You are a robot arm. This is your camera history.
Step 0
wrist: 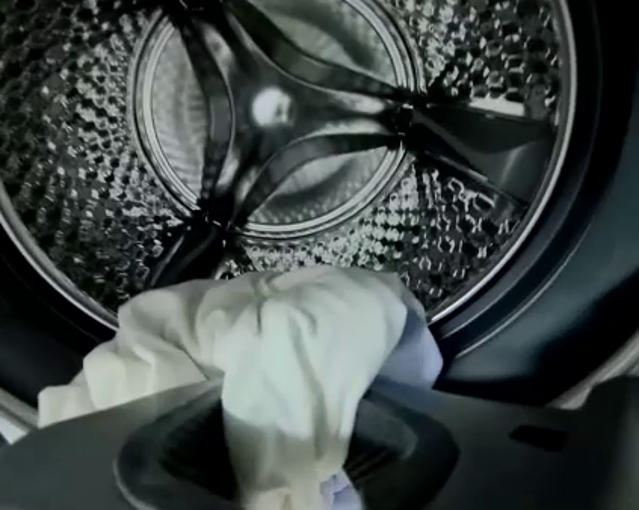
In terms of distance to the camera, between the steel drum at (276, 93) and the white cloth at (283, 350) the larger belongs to the steel drum.
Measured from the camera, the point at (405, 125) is 15.7 inches away.
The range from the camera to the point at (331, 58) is 12.5 inches.
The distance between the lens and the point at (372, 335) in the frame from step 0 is 3.7 inches.
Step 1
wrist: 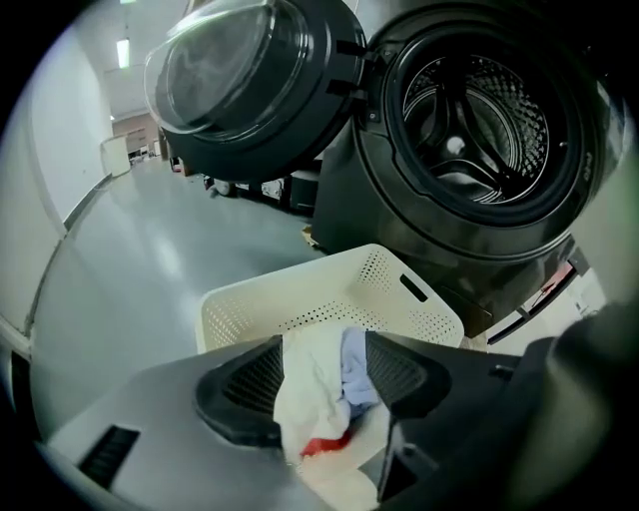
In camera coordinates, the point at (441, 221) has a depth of 9.7 inches.
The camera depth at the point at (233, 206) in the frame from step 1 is 26.9 inches.
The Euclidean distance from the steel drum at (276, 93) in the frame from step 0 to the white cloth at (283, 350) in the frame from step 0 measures 16.6 inches.
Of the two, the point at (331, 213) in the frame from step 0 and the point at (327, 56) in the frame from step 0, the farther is the point at (331, 213) in the frame from step 0.
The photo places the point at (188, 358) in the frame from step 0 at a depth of 3.6 inches.
